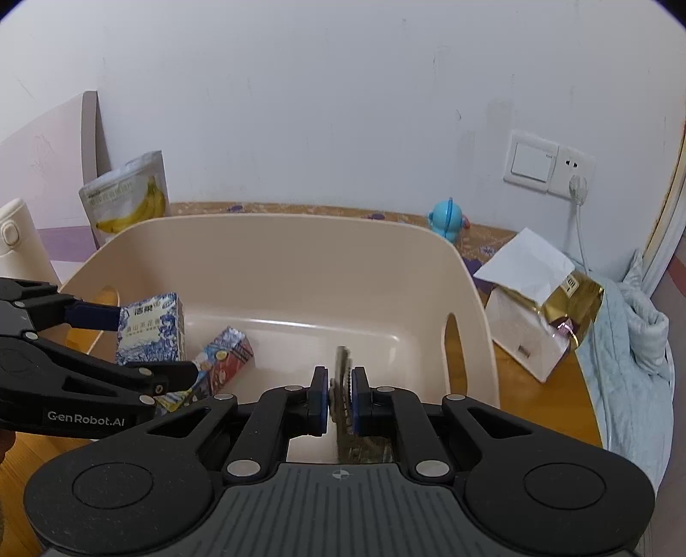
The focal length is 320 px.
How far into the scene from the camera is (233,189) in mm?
543

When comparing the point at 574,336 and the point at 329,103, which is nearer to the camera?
the point at 574,336

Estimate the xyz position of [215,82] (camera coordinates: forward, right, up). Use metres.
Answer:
(0.408, -0.206, 0.363)

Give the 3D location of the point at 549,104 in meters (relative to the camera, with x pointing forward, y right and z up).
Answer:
(0.347, 0.326, 0.307)

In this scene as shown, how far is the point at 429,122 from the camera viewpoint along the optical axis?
0.418m

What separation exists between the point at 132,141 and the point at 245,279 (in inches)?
19.25

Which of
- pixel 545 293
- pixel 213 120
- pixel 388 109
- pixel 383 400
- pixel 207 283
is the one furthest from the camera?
pixel 213 120

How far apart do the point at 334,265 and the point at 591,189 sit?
19.74 inches

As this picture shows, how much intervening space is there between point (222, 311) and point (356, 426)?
0.864 ft

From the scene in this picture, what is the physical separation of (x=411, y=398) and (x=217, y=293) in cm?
26.5

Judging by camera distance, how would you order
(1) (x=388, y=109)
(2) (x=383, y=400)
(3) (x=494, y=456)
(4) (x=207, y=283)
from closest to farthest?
(3) (x=494, y=456), (2) (x=383, y=400), (4) (x=207, y=283), (1) (x=388, y=109)

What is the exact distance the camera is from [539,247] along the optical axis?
0.324 meters

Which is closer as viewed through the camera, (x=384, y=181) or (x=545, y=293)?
(x=545, y=293)

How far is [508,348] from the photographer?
0.293 meters

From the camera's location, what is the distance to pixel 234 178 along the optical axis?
52.7 centimetres

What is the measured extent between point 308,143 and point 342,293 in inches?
12.19

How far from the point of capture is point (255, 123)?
0.455m

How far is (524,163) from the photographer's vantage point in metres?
0.421

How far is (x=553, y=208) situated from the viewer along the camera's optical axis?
0.458 metres

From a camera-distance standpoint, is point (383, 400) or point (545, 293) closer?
point (383, 400)

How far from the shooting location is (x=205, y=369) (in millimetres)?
238

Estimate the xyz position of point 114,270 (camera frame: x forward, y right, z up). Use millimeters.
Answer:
(240, -208, 29)

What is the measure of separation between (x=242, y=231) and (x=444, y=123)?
35.4 centimetres
